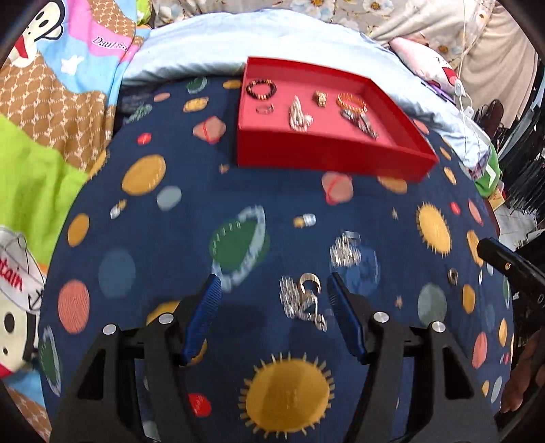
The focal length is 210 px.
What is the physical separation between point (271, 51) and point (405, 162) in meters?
0.359

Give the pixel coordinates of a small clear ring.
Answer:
(265, 109)

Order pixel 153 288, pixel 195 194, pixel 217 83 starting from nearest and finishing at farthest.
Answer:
pixel 153 288 → pixel 195 194 → pixel 217 83

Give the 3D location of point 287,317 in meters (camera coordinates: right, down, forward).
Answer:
(0.011, 0.070, 0.141)

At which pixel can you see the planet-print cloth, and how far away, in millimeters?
[191,190], 184 millimeters

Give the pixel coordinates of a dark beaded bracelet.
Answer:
(261, 89)

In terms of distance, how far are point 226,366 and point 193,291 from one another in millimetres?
60

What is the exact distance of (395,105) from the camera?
259 mm

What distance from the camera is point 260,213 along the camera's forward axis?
181 millimetres

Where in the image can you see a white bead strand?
(299, 115)

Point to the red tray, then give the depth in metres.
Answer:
(326, 153), 0.192 metres

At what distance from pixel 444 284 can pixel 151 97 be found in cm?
50.8

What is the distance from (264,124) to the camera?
24.5 cm

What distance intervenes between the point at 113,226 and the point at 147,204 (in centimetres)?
4.1

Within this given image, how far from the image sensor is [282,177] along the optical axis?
0.671ft

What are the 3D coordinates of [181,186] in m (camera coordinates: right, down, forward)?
(-0.087, -0.033, 0.185)

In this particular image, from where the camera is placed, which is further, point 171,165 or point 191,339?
point 171,165

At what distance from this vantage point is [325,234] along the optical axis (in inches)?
7.03

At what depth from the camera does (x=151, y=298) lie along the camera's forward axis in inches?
5.19

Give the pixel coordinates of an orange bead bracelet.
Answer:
[351,102]

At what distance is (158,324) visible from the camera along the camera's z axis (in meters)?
0.067

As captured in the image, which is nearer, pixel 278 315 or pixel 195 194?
pixel 278 315

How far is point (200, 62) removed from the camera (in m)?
0.283
